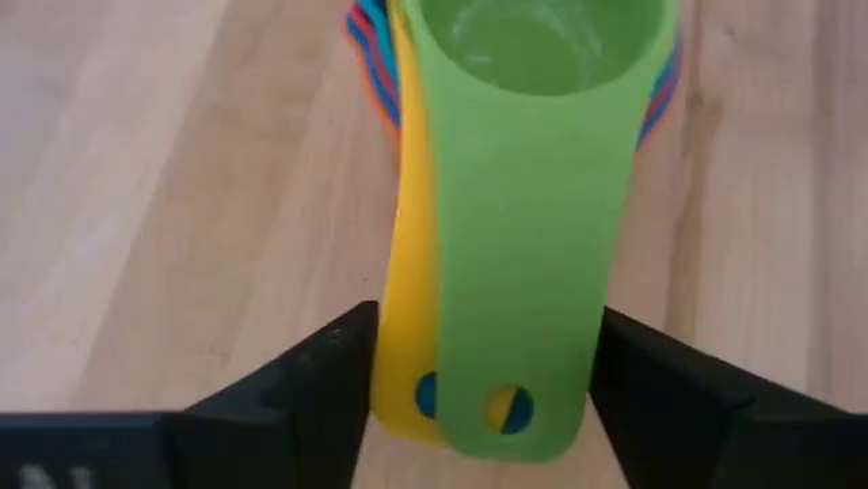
- Robot, is the green cup at pixel 540,67 under 5.5 inches from your finger tips?
- Yes
